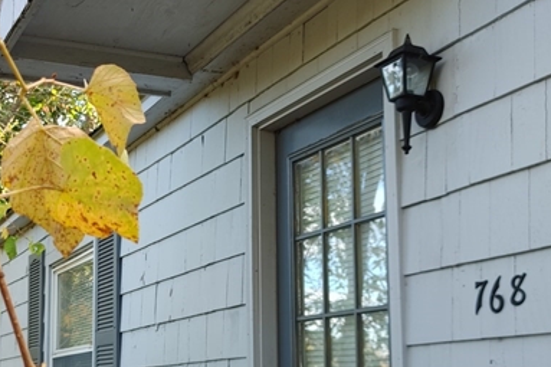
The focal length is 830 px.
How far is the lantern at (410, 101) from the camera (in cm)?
239.7
